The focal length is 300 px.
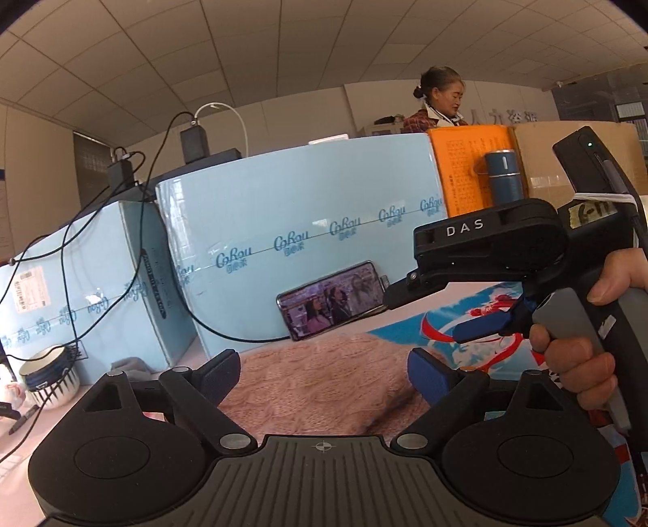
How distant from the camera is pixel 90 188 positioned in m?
2.630

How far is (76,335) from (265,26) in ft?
8.978

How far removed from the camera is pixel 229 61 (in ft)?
7.629

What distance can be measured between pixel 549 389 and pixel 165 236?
584mm

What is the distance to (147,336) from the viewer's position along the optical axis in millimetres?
406

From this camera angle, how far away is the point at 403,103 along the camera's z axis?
148.62 inches

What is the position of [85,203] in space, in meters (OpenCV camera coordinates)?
(-2.651, -0.844, 2.491)

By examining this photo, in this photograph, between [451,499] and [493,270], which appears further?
[493,270]

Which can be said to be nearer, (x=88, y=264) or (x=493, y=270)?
(x=493, y=270)

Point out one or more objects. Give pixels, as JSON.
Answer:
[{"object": "striped bowl", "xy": [49, 377]}, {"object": "pink knitted sweater", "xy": [324, 381]}]

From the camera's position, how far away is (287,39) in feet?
7.267

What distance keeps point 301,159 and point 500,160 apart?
35.3 cm

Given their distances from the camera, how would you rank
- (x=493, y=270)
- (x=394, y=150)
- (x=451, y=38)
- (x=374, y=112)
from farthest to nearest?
(x=374, y=112), (x=451, y=38), (x=394, y=150), (x=493, y=270)

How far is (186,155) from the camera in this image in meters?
0.434

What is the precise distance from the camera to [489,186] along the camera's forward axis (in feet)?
1.703

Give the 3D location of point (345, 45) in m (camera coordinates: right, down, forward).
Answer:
(0.218, -2.520, 2.524)

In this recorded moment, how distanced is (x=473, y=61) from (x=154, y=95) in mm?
4147

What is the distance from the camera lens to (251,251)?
1.381 feet
